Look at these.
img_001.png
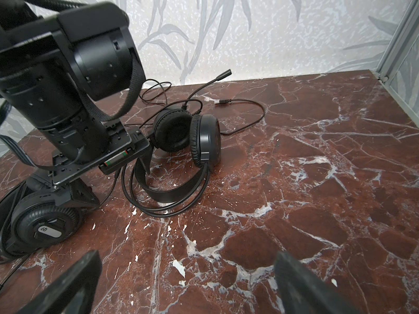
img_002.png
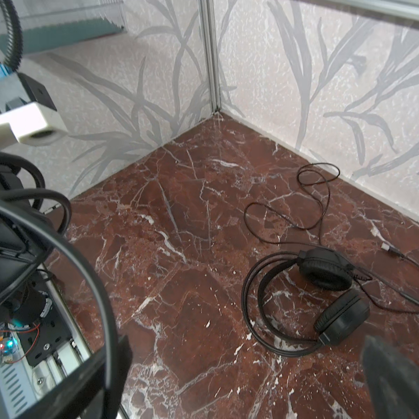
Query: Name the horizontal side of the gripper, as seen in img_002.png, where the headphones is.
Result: Right.
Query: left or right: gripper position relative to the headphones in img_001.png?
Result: Right.
